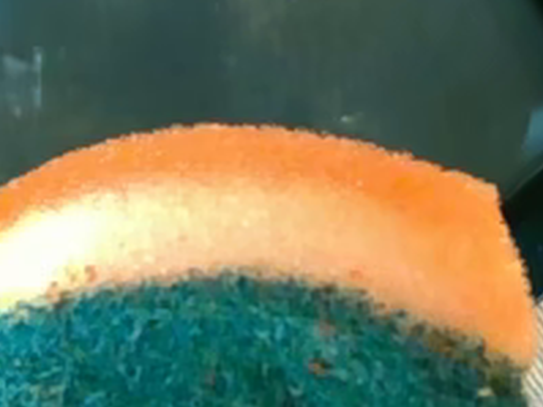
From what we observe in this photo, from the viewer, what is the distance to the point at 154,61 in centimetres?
21.1

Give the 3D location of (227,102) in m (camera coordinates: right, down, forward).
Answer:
(-0.011, -0.024, 0.216)

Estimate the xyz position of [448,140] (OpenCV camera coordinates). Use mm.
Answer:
(45, -16, 229)

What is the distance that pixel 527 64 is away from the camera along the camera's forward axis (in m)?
0.23

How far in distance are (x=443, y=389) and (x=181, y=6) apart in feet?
0.53

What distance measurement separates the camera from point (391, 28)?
22.3 centimetres

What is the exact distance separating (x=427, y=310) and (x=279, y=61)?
0.16 m

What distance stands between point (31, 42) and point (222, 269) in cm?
15.8

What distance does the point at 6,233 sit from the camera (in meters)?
0.07

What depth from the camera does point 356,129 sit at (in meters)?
0.22

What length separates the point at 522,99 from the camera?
232mm

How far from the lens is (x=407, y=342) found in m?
0.06

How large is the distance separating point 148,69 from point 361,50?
53 millimetres

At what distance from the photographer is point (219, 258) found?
0.06 metres

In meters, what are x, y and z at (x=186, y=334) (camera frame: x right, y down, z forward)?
(-0.006, 0.009, 0.062)

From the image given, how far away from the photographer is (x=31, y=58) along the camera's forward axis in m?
0.20
